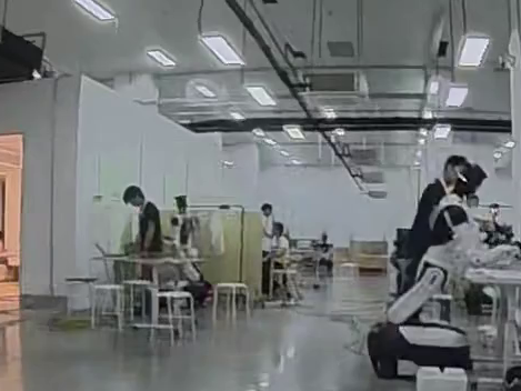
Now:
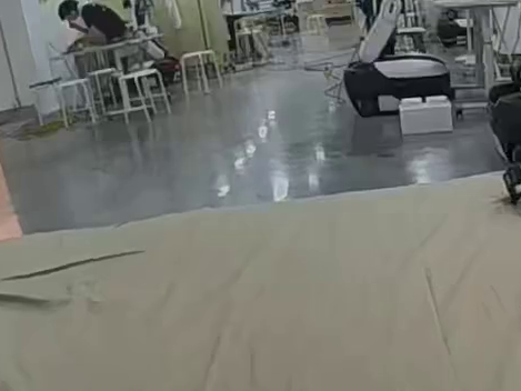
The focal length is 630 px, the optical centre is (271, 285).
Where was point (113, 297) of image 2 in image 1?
out of view
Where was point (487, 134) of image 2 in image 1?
out of view
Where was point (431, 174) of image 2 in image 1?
out of view
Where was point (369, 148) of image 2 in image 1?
out of view
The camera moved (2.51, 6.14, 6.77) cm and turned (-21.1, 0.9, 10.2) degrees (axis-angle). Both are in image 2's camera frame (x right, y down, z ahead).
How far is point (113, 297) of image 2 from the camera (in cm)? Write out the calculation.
In image 1: out of view, so can't triangulate
Depth ≈ 93.2 cm
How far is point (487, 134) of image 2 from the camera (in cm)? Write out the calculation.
In image 1: out of view, so can't triangulate
Depth ≈ 332.1 cm
